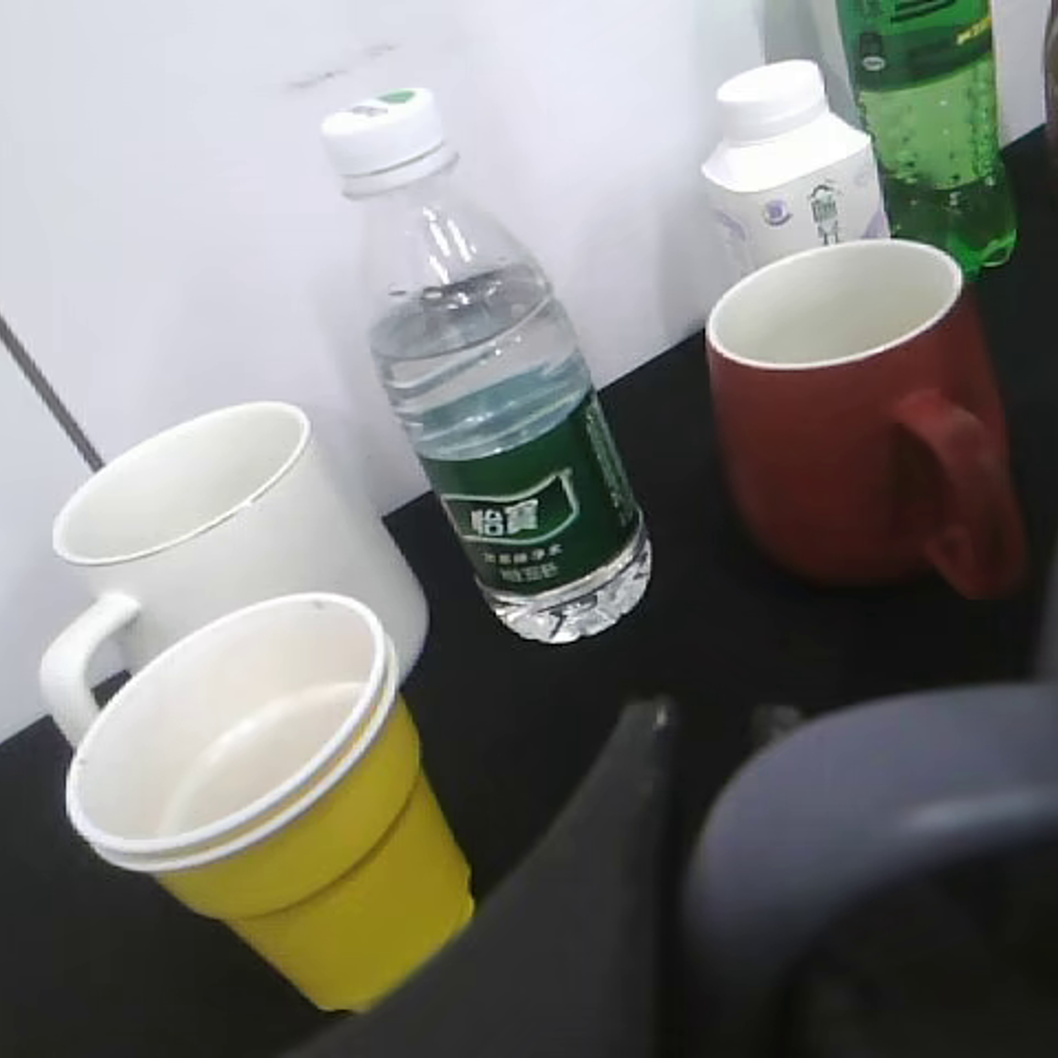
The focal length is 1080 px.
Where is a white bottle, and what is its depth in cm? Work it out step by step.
Location: (796, 168)
Opposite edges: (706, 182), (868, 139)
Span in pixels = sqrt((868 - 706)^2 + (182 - 139)^2) = 168 px
Physical span ≈ 6.1 cm
Distance = focal length * physical span / span in pixels = 1080 * 6.1 / 168 = 39.2 cm
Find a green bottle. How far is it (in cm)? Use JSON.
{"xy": [929, 111], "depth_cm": 44.4}
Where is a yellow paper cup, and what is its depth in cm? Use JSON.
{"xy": [281, 851], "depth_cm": 21.3}
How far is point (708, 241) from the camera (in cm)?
49.8
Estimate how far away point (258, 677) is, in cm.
26.2
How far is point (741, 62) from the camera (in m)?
0.477
